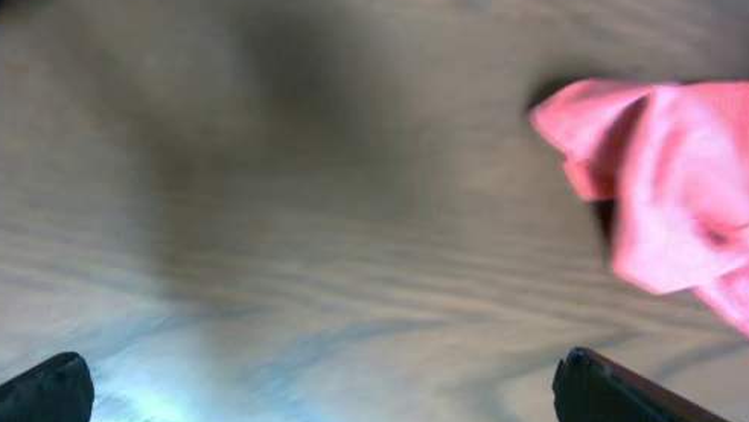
How much approach distance remains between the fingertips and the red fabric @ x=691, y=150 in cm?
17.1 centimeters
Should the jaws be shifted right to match up with the red fabric? Write 1 for yes and 0 for no.
1
